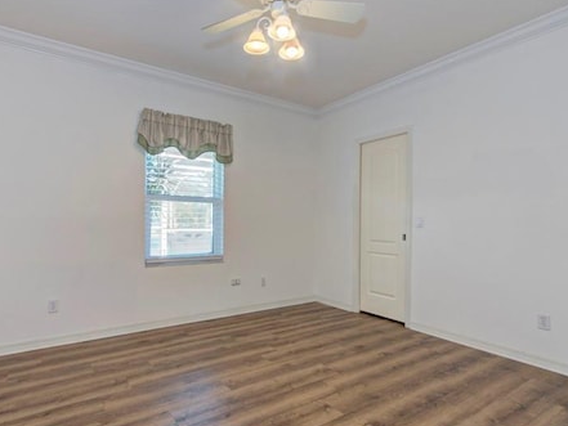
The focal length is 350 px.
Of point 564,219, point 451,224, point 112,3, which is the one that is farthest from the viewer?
point 451,224

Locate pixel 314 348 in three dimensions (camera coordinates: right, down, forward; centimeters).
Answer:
(26, 122, 314)

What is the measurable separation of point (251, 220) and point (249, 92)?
1.56 m

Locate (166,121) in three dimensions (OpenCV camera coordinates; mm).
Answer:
(-1237, -950, 3518)

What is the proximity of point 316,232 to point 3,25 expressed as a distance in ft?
13.2

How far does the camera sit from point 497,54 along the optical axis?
3.31 m

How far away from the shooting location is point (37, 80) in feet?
9.29

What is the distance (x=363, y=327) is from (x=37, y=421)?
10.0 ft

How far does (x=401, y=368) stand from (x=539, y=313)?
1209 mm

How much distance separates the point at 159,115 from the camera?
346 centimetres

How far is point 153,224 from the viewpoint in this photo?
3526mm

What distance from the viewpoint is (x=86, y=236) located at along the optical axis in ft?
10.0

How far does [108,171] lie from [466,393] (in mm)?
3418

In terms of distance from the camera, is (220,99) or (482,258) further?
(220,99)

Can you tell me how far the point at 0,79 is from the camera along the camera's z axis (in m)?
2.64

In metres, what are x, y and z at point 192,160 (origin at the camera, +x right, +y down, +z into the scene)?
(-1.04, -0.59, 3.79)

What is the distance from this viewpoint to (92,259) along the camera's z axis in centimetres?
307

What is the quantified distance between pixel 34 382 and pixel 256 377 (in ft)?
5.17

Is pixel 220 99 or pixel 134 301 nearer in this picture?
pixel 134 301

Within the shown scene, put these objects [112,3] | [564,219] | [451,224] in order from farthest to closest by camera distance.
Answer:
1. [451,224]
2. [564,219]
3. [112,3]

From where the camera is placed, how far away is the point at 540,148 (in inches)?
121

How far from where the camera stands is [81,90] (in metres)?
3.06

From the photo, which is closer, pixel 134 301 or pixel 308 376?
pixel 308 376
